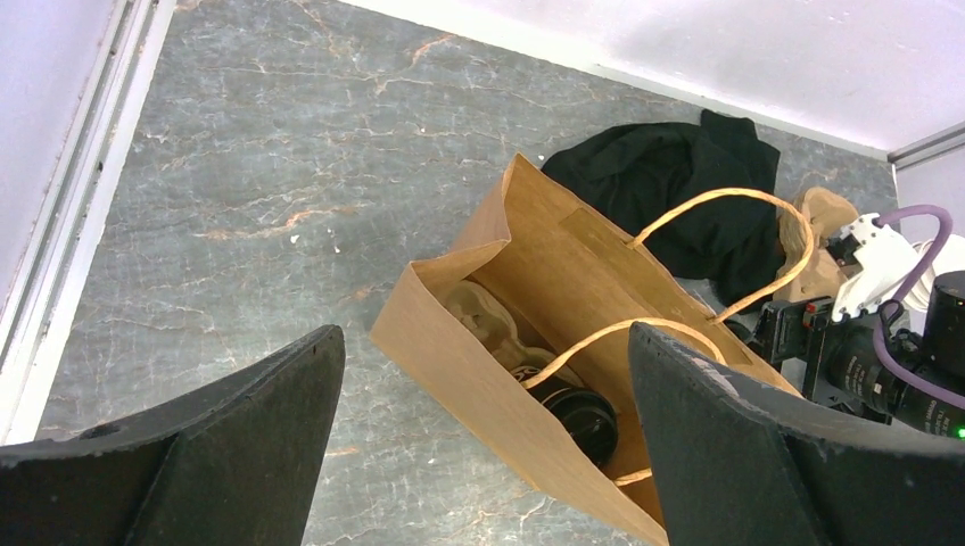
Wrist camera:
measured fingertip distance to the bag near 547,255 = 23.8 cm
the black coffee cup left/right from fingers = 7.9 cm to the right
the black coffee cup distance to camera = 43.2 cm
